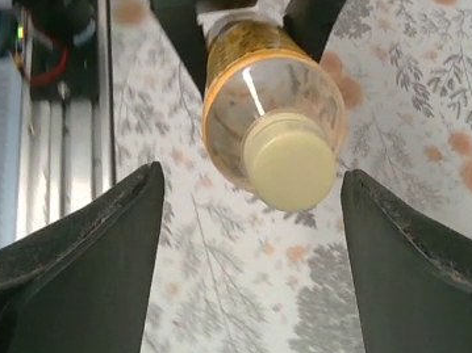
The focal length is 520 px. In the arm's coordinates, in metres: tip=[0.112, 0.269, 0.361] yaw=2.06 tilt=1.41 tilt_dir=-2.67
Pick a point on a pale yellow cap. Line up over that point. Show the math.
Pale yellow cap: at (288, 156)
Spot straight below the gripper: (212, 339)
Offset right in the picture ~ 0.013 m
Offset up in the picture ~ 0.014 m
Picture right, in the arm's axes = (cos(yaw), sin(yaw)) = (cos(2.06), sin(2.06)) = (-0.470, 0.883)
Picture up, in the arm's axes = (-sin(yaw), cos(yaw)) = (-0.883, -0.470)
Move = offset right * picture right + offset up * picture up = 0.013 * (-0.470, 0.883) + 0.014 * (-0.883, -0.470) = (-0.018, 0.005) m
New position = tip + move = (0.112, 0.269) + (-0.018, 0.005) = (0.094, 0.274) m
Distance to move = sqrt((-0.018)**2 + 0.005**2) = 0.019 m
Already lined up (within 0.02 m)? 0.019 < 0.02, so yes
